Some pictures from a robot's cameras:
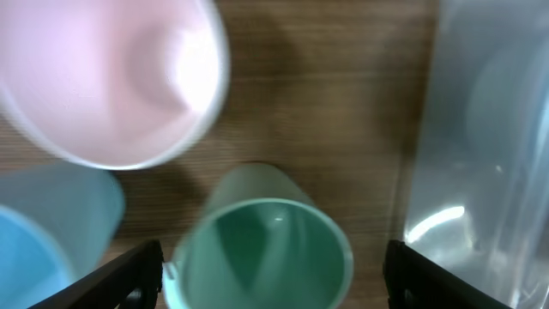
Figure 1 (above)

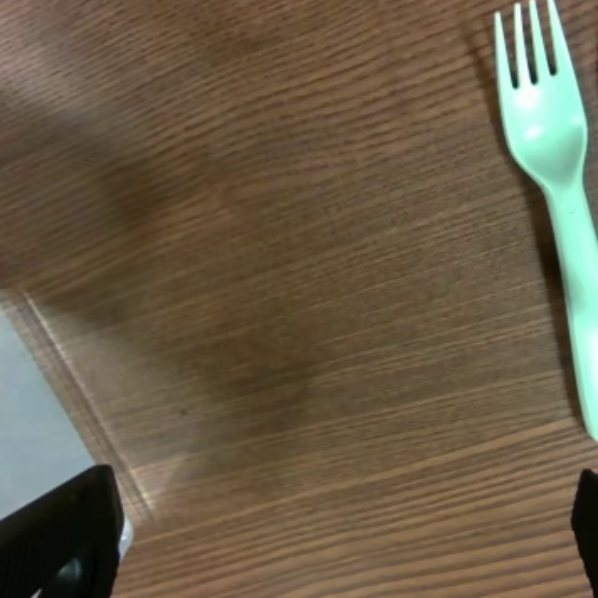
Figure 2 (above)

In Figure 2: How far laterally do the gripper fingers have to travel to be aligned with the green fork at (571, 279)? Just about 7.2 centimetres to the right.
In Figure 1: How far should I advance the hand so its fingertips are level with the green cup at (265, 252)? It's 6.6 centimetres.
